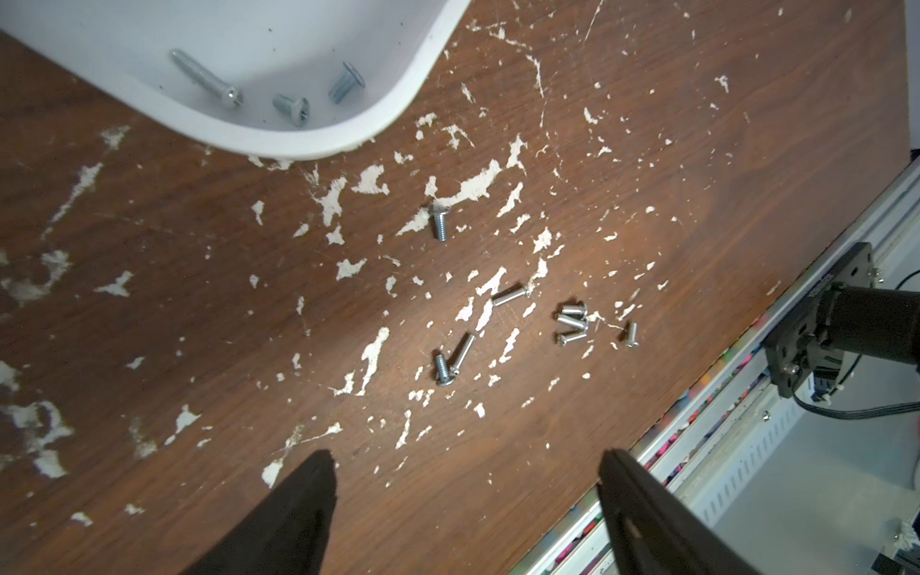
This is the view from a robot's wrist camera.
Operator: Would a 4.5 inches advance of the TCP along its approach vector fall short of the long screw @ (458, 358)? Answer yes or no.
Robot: no
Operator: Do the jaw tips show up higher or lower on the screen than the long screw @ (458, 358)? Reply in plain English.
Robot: In the picture, the jaw tips appear lower than the long screw @ (458, 358).
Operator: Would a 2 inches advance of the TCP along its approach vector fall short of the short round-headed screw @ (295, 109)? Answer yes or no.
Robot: yes
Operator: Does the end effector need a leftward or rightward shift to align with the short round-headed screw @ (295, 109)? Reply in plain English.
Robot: Left, I think.
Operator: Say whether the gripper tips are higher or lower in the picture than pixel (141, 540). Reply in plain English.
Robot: In the picture, the gripper tips appear higher than pixel (141, 540).
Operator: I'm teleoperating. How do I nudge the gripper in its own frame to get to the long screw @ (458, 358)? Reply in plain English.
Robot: Move the gripper 0.1 inches left, 1.1 inches down and 3.2 inches forward.
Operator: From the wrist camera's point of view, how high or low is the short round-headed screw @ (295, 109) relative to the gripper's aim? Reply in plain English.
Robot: Looks like 3.5 inches up.
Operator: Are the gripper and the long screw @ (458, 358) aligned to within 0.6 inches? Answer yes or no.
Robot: no
